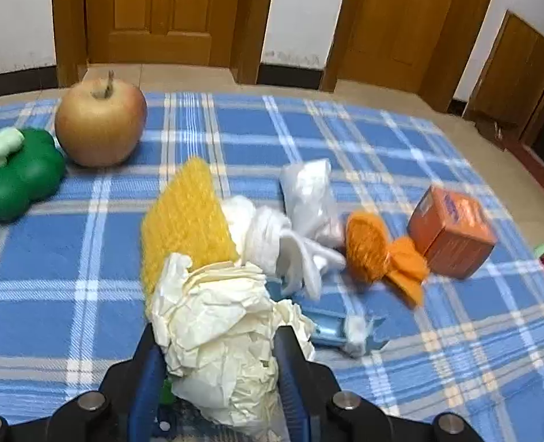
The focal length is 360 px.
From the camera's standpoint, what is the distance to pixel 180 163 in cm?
26.3

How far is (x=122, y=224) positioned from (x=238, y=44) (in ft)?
5.604

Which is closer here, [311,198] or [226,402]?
[226,402]

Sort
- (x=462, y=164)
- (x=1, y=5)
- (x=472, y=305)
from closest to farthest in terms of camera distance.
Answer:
(x=472, y=305), (x=462, y=164), (x=1, y=5)

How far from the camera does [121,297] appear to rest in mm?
173

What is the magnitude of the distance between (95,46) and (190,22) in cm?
52.7

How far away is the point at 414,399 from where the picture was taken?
0.543 feet

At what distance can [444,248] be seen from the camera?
21.8 cm

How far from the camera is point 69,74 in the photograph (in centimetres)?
140.3

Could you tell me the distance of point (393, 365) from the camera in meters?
0.178

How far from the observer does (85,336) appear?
5.96 inches

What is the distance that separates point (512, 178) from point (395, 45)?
1.065m

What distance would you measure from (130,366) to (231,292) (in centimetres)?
3.8

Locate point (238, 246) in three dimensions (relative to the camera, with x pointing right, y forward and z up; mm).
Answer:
(-17, 173, -12)

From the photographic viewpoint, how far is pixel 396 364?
17.9 centimetres

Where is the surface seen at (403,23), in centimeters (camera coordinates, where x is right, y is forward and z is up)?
(84.0, 182.9, 121.0)

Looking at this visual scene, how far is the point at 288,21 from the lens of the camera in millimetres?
1511

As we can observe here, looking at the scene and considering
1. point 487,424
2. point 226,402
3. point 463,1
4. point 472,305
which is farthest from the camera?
point 463,1

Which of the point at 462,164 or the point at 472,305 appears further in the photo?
the point at 462,164

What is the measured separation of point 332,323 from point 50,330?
0.147 meters

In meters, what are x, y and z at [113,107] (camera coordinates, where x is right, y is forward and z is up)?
(-0.105, 0.214, 0.079)

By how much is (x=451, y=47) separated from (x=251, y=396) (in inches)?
96.71
